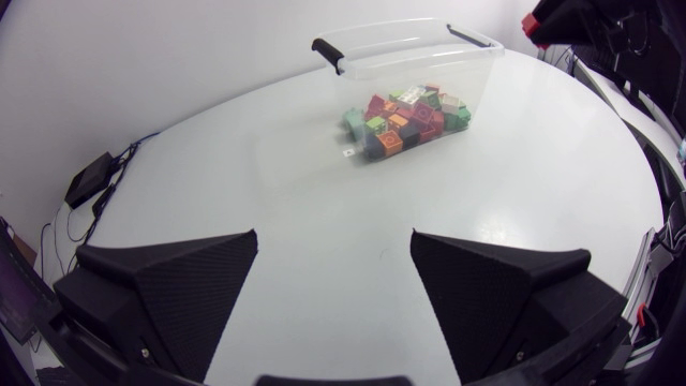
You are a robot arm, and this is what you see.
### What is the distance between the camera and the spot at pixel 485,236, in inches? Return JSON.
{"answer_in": 10.8}

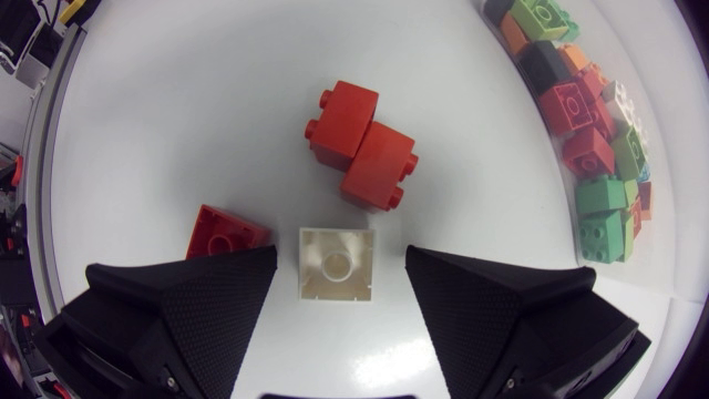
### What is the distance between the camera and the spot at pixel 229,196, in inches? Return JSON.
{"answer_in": 4.9}

